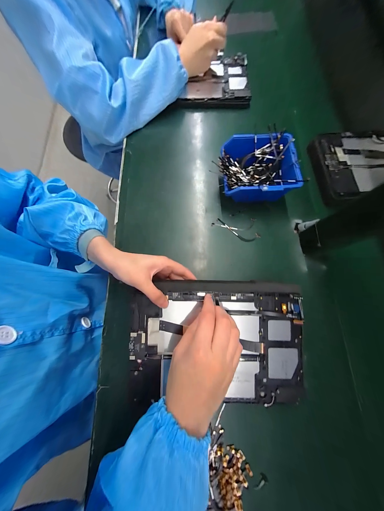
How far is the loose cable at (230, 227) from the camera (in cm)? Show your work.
Endpoints: (211, 224), (253, 225)
Physical span ≈ 8.1 cm
Apparent span = √((253 - 211)² + (225 - 224)²) = 42 px
Focal length ≈ 160 px
Depth = focal length · physical span / apparent span = 160 · 8.1 / 42 = 30.9 cm
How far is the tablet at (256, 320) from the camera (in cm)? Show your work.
Endpoints: (128, 345), (302, 345)
Physical span ≈ 24.2 cm
Apparent span = 302 - 128 = 174 px
Depth = focal length · physical span / apparent span = 160 · 24.2 / 174 = 22.3 cm
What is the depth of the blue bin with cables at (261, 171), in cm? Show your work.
Endpoints: (219, 167), (299, 167)
Physical span ≈ 15.0 cm
Apparent span = 299 - 219 = 80 px
Depth = focal length · physical span / apparent span = 160 · 15.0 / 80 = 30.0 cm
